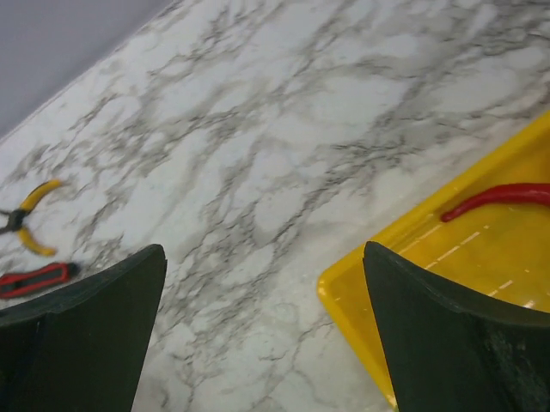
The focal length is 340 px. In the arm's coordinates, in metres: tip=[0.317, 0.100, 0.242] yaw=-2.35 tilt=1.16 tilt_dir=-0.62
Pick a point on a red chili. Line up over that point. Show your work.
Red chili: pixel (514, 192)
Going straight down, the gripper lands at: (335, 273)
Error right in the picture: about 0.154 m
Error up in the picture: about 0.066 m
Picture right, in the arm's axes = (cos(yaw), sin(yaw)) = (cos(-2.35), sin(-2.35)) = (-0.703, -0.711)
Picture up, in the arm's axes = (-sin(yaw), cos(yaw)) = (0.711, -0.703)
Move = error right * picture right + error up * picture up = 0.154 * (-0.703, -0.711) + 0.066 * (0.711, -0.703) = (-0.061, -0.156) m
Target = tip + move = (0.317, 0.100) + (-0.061, -0.156) = (0.256, -0.056) m
Distance to move = sqrt((-0.061)^2 + (-0.156)^2) = 0.168 m
Lined up before the move (within 0.02 m)? 0.168 >= 0.02, so no
